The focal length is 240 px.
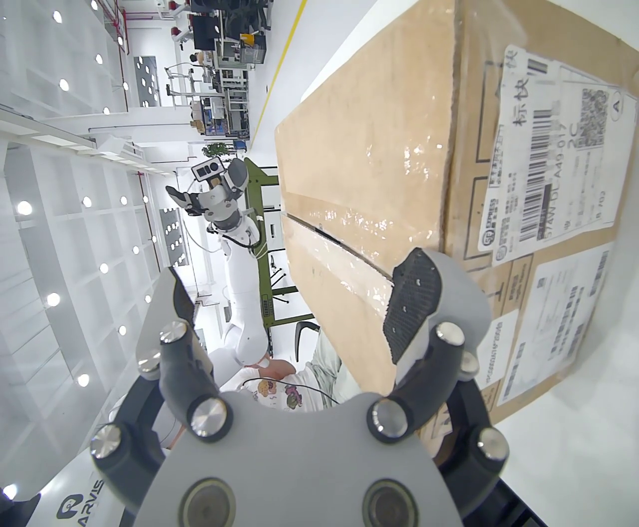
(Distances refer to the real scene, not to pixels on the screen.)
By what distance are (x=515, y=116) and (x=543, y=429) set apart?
0.286m

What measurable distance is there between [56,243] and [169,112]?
3.614 metres

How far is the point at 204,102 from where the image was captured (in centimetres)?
506.9

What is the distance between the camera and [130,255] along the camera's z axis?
6.092 metres

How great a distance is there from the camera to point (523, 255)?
3.99 inches

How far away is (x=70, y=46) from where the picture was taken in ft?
13.115

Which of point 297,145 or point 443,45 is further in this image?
point 297,145

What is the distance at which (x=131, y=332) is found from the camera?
563.5 cm

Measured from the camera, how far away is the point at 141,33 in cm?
497.4

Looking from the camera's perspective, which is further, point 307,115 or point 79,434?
point 79,434

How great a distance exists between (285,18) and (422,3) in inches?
132.31

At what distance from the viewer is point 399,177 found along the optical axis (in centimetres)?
10.5

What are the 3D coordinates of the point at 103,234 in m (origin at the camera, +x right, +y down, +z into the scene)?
(-4.832, -0.470, 5.344)

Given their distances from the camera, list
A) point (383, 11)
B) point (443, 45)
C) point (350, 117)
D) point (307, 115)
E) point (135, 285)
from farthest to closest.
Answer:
point (135, 285)
point (383, 11)
point (307, 115)
point (350, 117)
point (443, 45)

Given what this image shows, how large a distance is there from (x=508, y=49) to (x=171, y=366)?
0.150 meters

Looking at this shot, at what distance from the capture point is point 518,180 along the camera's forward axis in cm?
8.9

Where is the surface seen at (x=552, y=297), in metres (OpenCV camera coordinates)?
(0.132, 0.023, 0.119)

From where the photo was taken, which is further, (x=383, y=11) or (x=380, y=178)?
(x=383, y=11)

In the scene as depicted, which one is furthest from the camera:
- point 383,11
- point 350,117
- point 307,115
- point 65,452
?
point 65,452

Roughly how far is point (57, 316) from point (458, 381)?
246.87 inches

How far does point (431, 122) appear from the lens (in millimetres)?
84

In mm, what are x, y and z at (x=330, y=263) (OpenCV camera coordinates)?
(18, 8, 220)

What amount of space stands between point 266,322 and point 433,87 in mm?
1065
